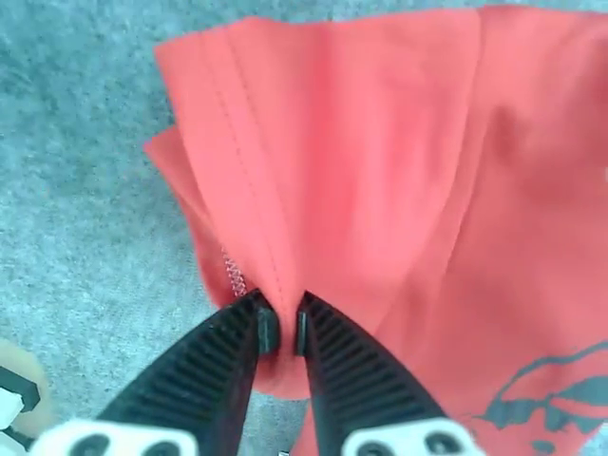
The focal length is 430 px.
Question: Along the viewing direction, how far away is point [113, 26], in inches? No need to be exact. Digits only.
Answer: 5

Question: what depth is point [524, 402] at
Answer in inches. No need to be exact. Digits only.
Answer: 7

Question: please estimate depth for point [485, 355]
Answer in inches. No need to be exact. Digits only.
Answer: 7

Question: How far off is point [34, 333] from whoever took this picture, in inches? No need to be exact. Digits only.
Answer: 8

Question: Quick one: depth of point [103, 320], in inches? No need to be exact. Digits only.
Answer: 8

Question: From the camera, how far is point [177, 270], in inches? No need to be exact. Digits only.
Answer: 7

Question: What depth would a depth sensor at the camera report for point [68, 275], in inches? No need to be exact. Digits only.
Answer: 7

